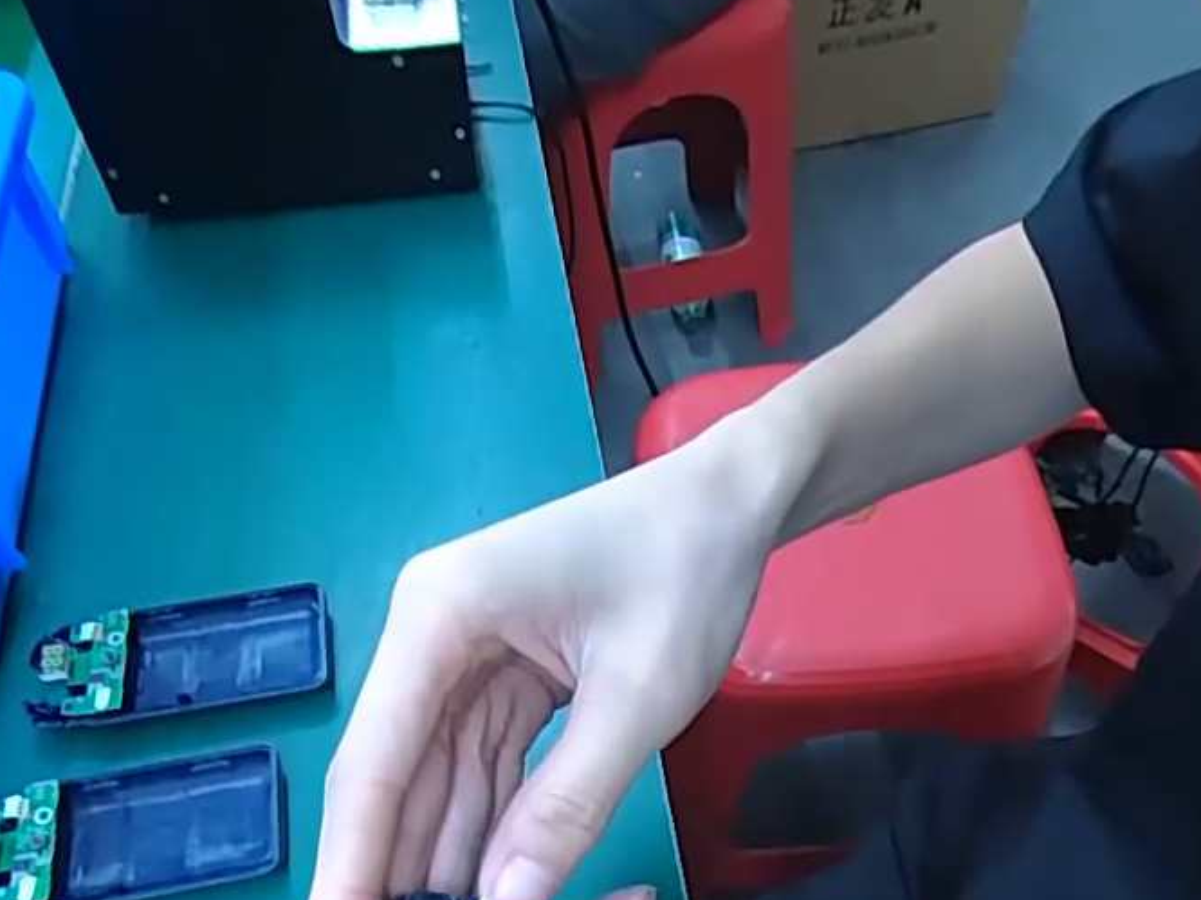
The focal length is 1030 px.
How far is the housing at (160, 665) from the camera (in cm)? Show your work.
Opposite edges: (33, 679), (333, 638)
Actual size ≈ 10.8 cm
Apparent size = √((333 - 33)² + (679 - 638)²) = 303 px
Depth = focal length × actual size / apparent size = 1030 × 10.8 / 303 = 36.7 cm
